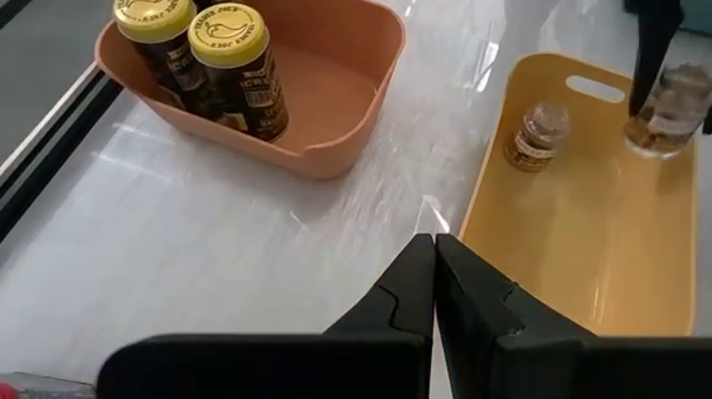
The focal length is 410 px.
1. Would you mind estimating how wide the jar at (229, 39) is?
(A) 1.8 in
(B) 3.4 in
A
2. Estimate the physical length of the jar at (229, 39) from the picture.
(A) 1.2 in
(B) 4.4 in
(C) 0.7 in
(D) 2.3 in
B
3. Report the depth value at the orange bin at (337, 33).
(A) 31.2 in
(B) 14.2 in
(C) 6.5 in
B
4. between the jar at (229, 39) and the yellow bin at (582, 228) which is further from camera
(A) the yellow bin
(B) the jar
A
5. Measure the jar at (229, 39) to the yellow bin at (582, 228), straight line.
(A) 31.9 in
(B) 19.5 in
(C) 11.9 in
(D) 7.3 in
C
